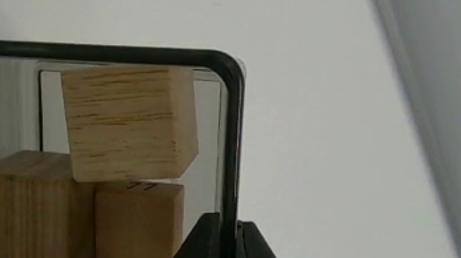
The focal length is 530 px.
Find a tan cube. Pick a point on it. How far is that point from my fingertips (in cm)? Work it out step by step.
Where the fingertips would meet: pixel (223, 229), depth ≈ 14.9 cm
Tan cube: pixel (131, 113), depth ≈ 11.6 cm
Forward = object depth - fingertip depth = 11.6 - 14.9 = -3.3 cm
Right of the fingertips ≈ -2.0 cm
Down from the fingertips ≈ -3.0 cm
Distance = √(forward² + right² + down²) = √((-3.3)² + (-2.0)² + (-3.0)²) = 4.9 cm
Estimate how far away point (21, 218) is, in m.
0.13
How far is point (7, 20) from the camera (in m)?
0.23
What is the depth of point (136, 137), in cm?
11.7
